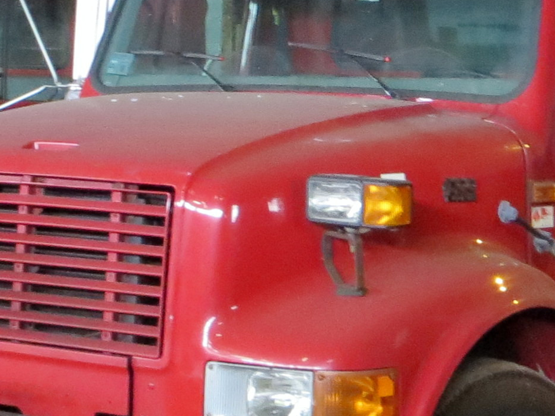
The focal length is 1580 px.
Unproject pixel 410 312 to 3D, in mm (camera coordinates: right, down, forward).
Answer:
(311, 244, 3694)

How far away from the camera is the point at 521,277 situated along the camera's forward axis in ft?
13.4

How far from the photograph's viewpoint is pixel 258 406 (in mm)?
3560

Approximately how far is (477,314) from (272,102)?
3.05 feet

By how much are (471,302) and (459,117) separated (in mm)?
722

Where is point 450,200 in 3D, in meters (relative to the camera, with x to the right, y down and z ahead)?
(0.46, -0.02, 4.16)

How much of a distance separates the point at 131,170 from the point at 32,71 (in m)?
3.42

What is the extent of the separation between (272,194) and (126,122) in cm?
61

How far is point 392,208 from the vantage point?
3683 millimetres

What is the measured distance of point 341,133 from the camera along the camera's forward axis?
4.08m

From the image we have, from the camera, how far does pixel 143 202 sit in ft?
12.4

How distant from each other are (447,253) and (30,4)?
351 cm

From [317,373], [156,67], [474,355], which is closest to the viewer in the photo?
[317,373]

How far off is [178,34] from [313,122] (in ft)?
3.49

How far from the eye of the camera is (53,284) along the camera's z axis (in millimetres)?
3882

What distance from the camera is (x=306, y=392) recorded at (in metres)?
3.51

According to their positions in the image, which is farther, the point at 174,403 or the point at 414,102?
the point at 414,102

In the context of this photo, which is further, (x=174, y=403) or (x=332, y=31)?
(x=332, y=31)

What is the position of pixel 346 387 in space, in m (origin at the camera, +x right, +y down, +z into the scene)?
(0.15, 0.40, 3.51)

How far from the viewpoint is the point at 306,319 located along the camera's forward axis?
3.64 meters

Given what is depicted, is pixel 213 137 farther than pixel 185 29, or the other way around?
pixel 185 29

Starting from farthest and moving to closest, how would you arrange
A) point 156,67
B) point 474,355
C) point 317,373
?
1. point 156,67
2. point 474,355
3. point 317,373

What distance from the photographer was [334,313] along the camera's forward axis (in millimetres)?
3651
